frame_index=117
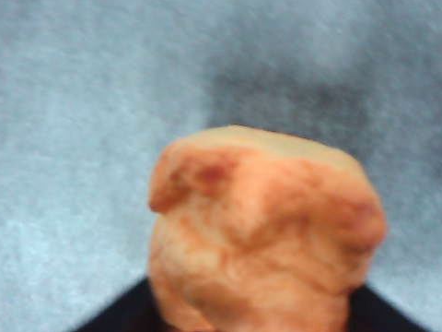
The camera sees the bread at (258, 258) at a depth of 0.079 m.
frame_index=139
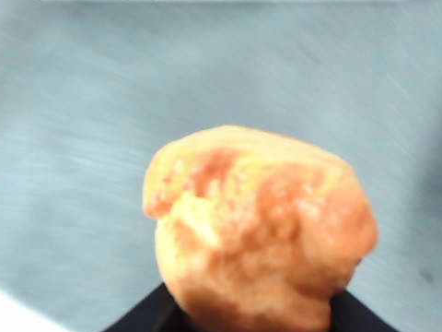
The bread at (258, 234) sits 0.081 m from the camera.
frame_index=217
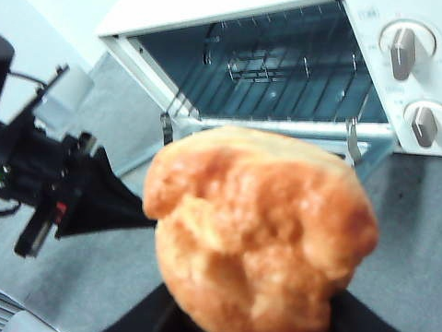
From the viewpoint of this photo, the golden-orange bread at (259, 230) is 0.080 m away.
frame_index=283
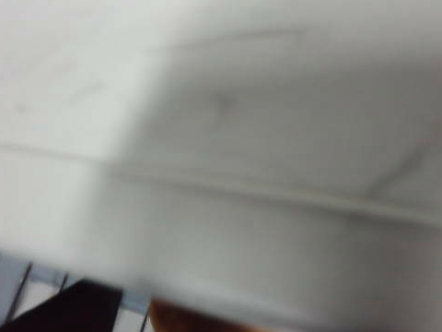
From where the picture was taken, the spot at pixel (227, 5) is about 0.063 m away.
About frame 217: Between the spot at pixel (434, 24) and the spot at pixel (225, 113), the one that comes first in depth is the spot at pixel (434, 24).
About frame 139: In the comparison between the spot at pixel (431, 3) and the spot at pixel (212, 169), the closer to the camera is the spot at pixel (212, 169).
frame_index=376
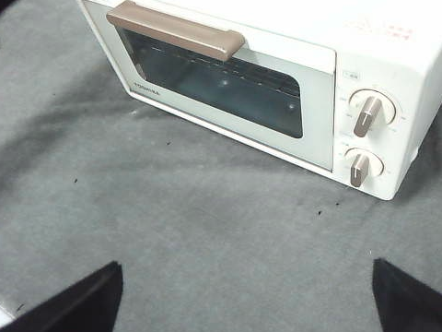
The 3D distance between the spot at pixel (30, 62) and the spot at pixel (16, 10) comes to 0.171 m.
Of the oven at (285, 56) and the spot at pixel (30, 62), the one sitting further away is the spot at pixel (30, 62).
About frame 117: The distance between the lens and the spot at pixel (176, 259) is 0.083 m.
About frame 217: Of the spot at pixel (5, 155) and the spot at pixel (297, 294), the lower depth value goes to the spot at pixel (297, 294).
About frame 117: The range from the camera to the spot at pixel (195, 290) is 0.080 m.
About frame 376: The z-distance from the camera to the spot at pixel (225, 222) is 0.461 m.
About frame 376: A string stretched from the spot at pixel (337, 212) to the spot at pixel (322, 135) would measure 0.097 m.
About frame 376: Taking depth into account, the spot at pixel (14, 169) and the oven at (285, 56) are 0.412 m apart.
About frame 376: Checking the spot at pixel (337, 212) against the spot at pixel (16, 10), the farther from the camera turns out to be the spot at pixel (16, 10).
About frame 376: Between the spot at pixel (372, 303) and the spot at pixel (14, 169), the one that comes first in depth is the spot at pixel (372, 303).
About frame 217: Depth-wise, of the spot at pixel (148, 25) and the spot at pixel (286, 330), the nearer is the spot at pixel (286, 330).
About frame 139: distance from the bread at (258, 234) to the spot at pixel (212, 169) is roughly 0.017 m
